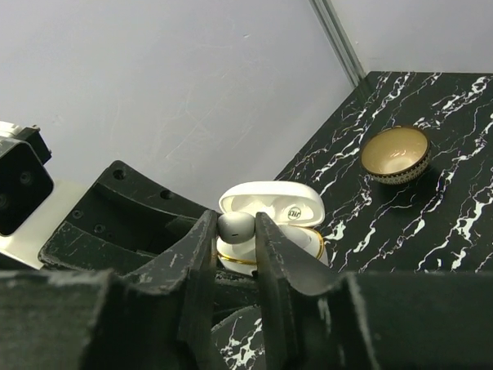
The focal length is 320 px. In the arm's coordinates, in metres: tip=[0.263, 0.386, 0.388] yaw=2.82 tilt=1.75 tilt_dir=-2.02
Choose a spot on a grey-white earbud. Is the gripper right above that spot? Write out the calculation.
Grey-white earbud: pixel (237, 225)
Spot straight below the gripper: (235, 219)
Offset right in the picture ≈ 0.002 m
Offset up in the picture ≈ -0.007 m
Picture right, in the arm's axes = (cos(yaw), sin(yaw)) = (cos(2.82), sin(2.82)) = (-0.949, 0.316)
Picture up, in the arm's axes = (-sin(yaw), cos(yaw)) = (-0.316, -0.949)
Move = offset right · picture right + offset up · picture up = 0.002 · (-0.949, 0.316) + (-0.007) · (-0.316, -0.949) = (0.000, 0.007) m
Target = tip + move = (0.263, 0.386) + (0.000, 0.007) = (0.263, 0.393) m
Length of the move = √(0.000² + 0.007²) = 0.007 m
Lined up (within 0.02 m)? 0.007 < 0.02, so yes
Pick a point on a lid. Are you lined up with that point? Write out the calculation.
Lid: pixel (273, 202)
Spot straight below the gripper: (235, 219)
Offset right in the picture ≈ 0.017 m
Offset up in the picture ≈ 0.007 m
Picture right, in the arm's axes = (cos(yaw), sin(yaw)) = (cos(2.82), sin(2.82)) = (-0.949, 0.316)
Picture up, in the arm's axes = (-sin(yaw), cos(yaw)) = (-0.316, -0.949)
Move = offset right · picture right + offset up · picture up = 0.017 · (-0.949, 0.316) + 0.007 · (-0.316, -0.949) = (-0.018, -0.001) m
Target = tip + move = (0.263, 0.386) + (-0.018, -0.001) = (0.245, 0.385) m
Length of the move = √((-0.018)² + (-0.001)²) = 0.018 m
Lined up (within 0.02 m)? 0.018 < 0.02, so yes
